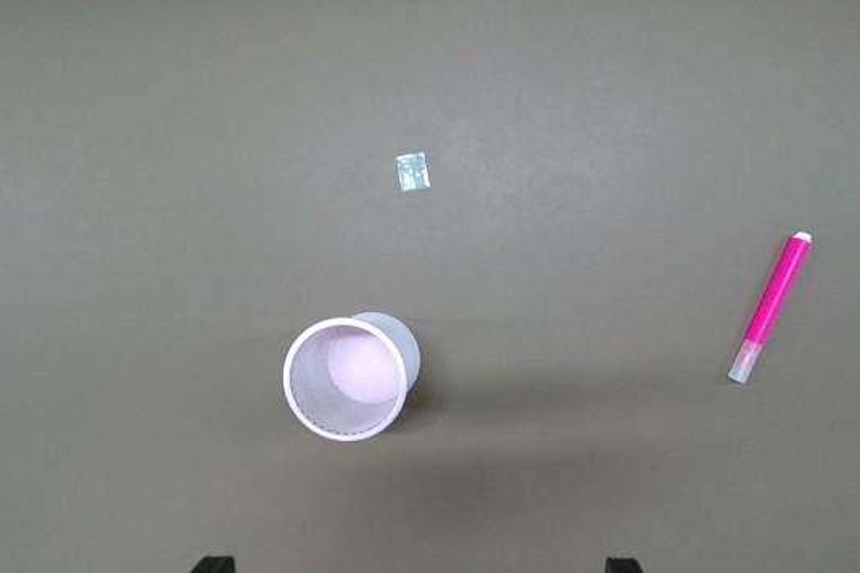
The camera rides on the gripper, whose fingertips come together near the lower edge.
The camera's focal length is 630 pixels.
gripper translation to the pink marker:
26.8 cm to the right, then 8.6 cm up, then 33.8 cm forward
